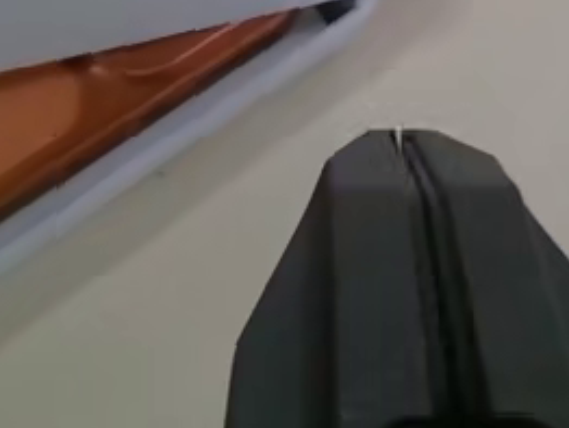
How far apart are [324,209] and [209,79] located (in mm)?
88

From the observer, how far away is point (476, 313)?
65 millimetres

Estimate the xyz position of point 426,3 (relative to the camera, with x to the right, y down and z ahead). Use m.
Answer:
(0.032, -0.047, 0.186)

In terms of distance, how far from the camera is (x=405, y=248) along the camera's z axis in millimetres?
71

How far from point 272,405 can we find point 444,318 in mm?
15

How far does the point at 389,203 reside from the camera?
76 millimetres

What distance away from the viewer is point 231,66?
0.531 feet

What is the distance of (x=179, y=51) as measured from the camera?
15.4 cm

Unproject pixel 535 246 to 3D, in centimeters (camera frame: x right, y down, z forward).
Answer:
(2.1, 0.3, 7.1)

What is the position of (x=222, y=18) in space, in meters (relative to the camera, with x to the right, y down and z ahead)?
(-0.011, -0.036, 0.156)

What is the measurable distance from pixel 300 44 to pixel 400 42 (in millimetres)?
26

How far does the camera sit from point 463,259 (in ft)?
0.23

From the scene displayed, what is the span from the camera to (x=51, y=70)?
0.15 m

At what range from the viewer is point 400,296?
6.7 cm

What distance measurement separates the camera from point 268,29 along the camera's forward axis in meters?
0.16
